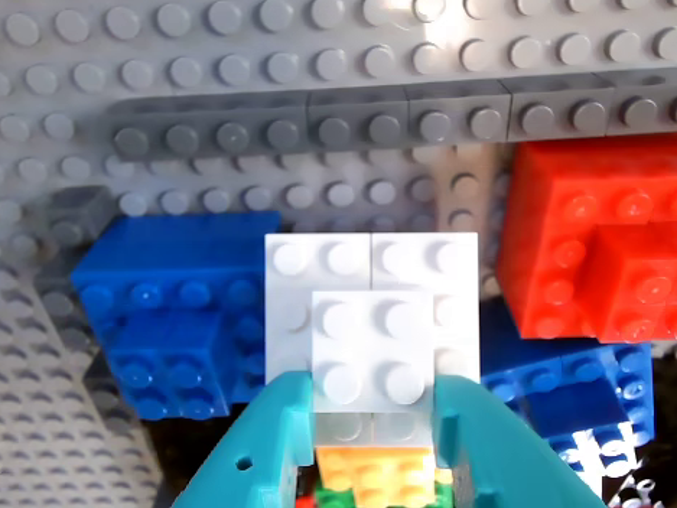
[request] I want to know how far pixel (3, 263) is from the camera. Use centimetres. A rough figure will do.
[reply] 11 centimetres
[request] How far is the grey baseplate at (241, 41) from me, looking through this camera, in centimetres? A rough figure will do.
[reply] 8 centimetres
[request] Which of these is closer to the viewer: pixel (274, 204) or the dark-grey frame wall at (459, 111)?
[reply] the dark-grey frame wall at (459, 111)
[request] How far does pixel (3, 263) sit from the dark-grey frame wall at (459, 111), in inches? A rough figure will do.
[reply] 4 inches
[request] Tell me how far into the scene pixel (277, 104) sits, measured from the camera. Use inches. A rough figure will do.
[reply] 3 inches
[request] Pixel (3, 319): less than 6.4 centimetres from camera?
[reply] no
